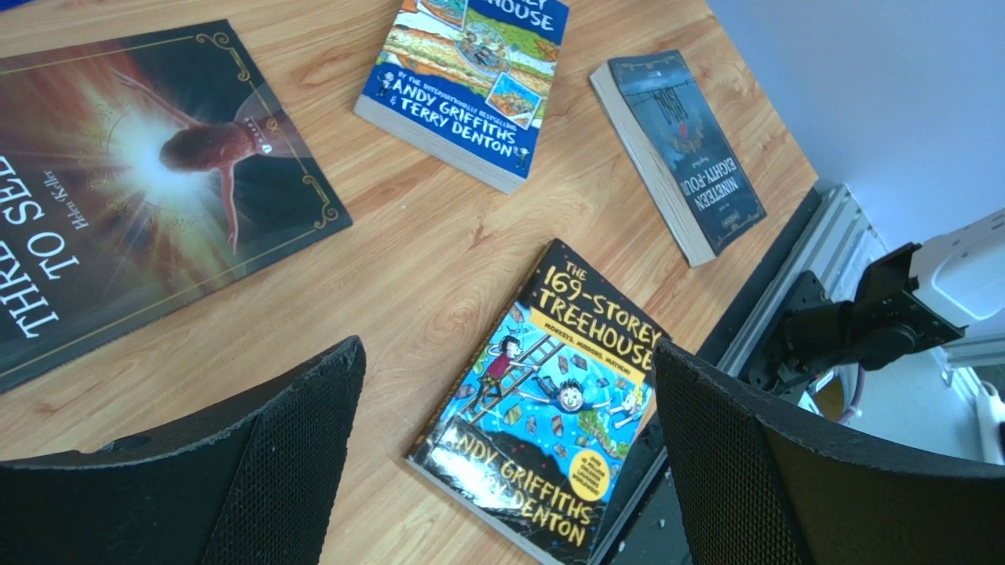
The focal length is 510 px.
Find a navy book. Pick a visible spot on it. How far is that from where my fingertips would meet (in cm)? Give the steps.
Where the fingertips would meet: pixel (507, 352), depth ~ 14.9 cm
Navy book: pixel (654, 79), depth ~ 51.3 cm
Forward = object depth - fingertip depth = 51.3 - 14.9 = 36.4 cm
Right of the fingertips ~ 14.7 cm
Down from the fingertips ~ -22.9 cm
Distance = sqrt(forward**2 + right**2 + down**2) = sqrt(36.4**2 + 14.7**2 + (-22.9)**2) = 45.4 cm
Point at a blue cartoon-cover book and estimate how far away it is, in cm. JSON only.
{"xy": [542, 414], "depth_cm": 34.3}
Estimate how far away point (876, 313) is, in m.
0.44
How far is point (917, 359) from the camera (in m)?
0.68
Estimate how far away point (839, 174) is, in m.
0.70
